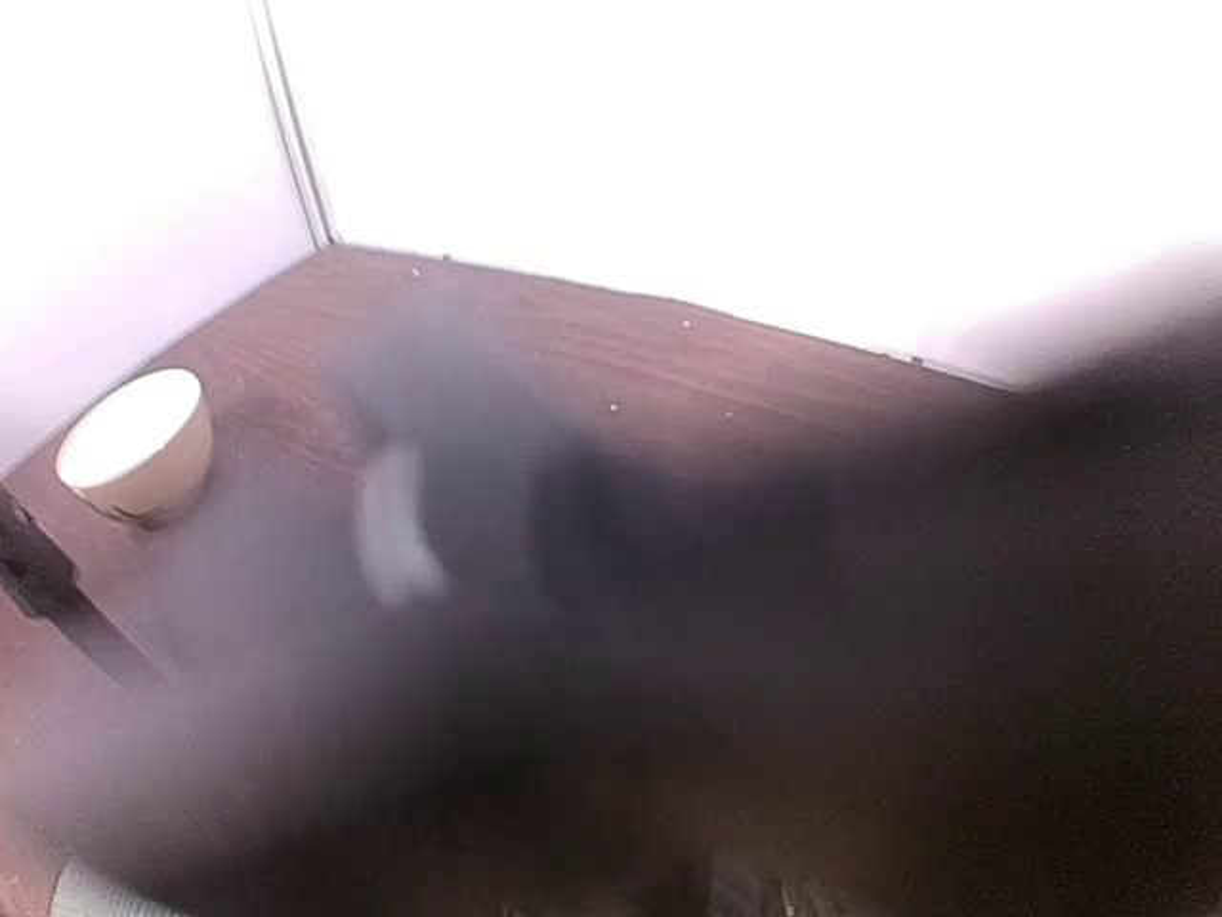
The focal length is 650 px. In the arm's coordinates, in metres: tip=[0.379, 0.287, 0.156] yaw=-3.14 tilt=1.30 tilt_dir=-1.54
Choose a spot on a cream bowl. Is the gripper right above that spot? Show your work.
Cream bowl: pixel (134, 442)
Going straight down, the gripper lands: below the image
Gap right in the image ≈ -0.358 m
Gap up in the image ≈ 0.255 m
Image right, in the arm's axes = (cos(yaw), sin(yaw)) = (cos(-3.14), sin(-3.14)) = (-1.000, -0.002)
Image up, in the arm's axes = (-sin(yaw), cos(yaw)) = (0.002, -1.000)
Move = gap right * image right + gap up * image up = -0.358 * (-1.000, -0.002) + 0.255 * (0.002, -1.000) = (0.359, -0.254) m
Target = tip + move = (0.379, 0.287) + (0.359, -0.254) = (0.738, 0.033) m
Length of the move = sqrt(0.359^2 + (-0.254)^2) = 0.440 m
Lined up (within 0.02 m)? 0.440 >= 0.02, so no
